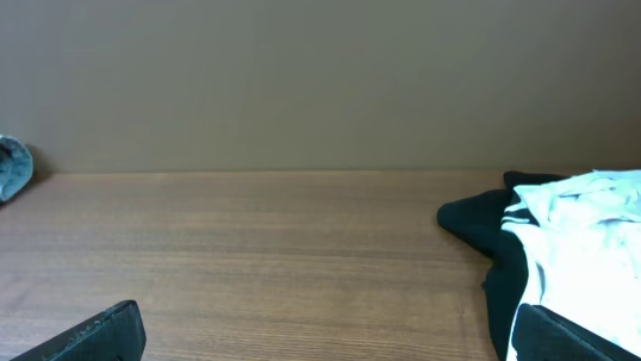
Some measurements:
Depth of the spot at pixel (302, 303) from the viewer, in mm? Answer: Looks like 368 mm.
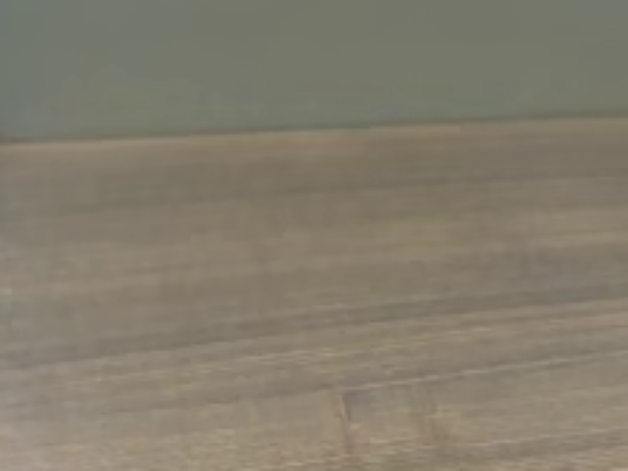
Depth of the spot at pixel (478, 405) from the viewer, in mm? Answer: Looks like 380 mm.
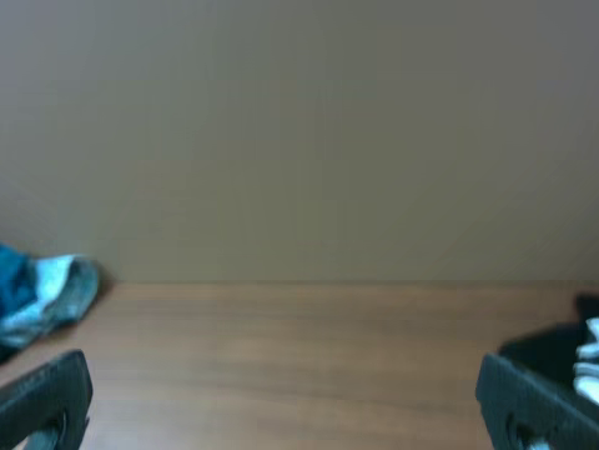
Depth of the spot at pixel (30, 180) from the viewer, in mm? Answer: Looks like 710 mm.
